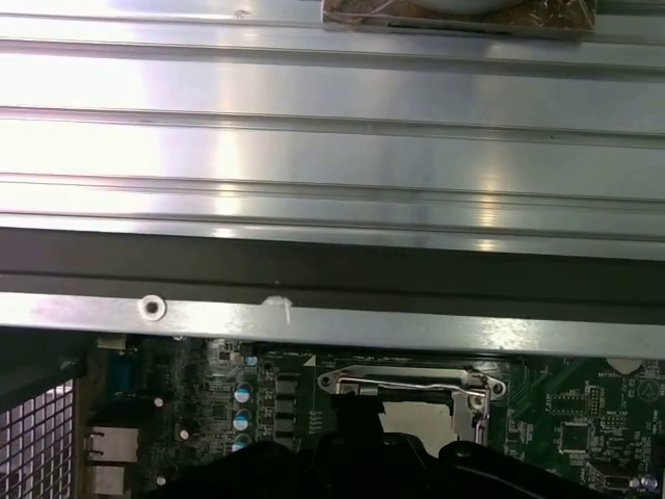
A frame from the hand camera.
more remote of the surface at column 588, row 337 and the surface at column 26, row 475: The surface at column 26, row 475
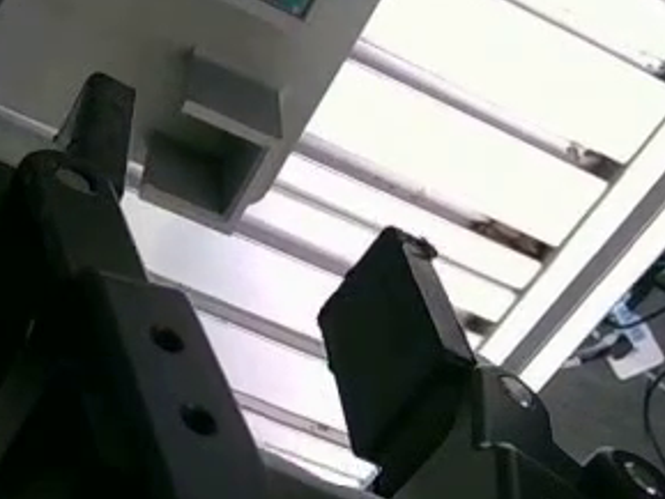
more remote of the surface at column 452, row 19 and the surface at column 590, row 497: The surface at column 452, row 19
